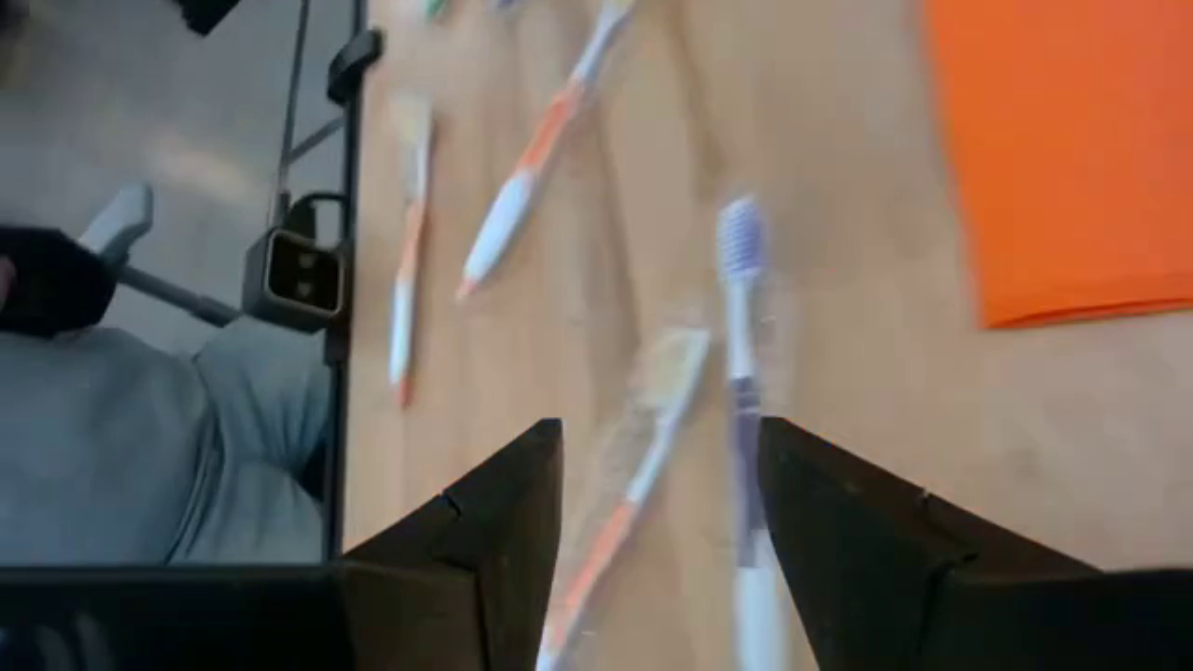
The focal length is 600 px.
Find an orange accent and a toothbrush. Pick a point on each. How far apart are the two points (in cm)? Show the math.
Orange accent: at (565, 103), depth ~ 29.4 cm
Toothbrush: at (507, 213), depth ~ 29.0 cm
Gap in the image plane ~ 6.1 cm
Depth gap = 29.4 - 29.0 = 0.4 cm
Distance = sqrt(gap in the image plane**2 + depth gap**2) = sqrt(6.1**2 + 0.4**2) = 6.1 cm
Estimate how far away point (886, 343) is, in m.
0.186
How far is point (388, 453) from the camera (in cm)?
30.1
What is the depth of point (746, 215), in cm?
22.5
